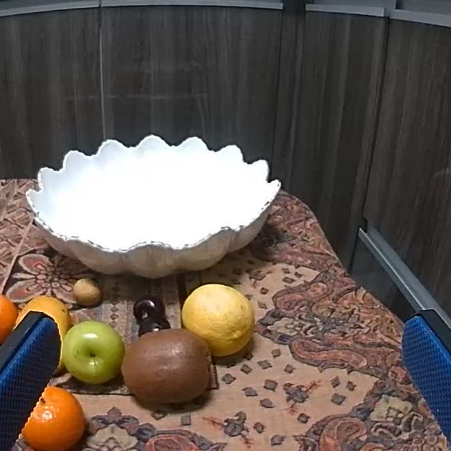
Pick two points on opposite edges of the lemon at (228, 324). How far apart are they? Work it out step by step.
True span ≈ 6.0 cm
Edges: (193, 291), (248, 344)
Apparent span = √((248 − 193)² + (344 − 291)²) = 76 px
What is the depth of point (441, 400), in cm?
8.0
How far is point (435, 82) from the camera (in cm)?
43.0
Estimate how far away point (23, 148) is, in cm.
89.7
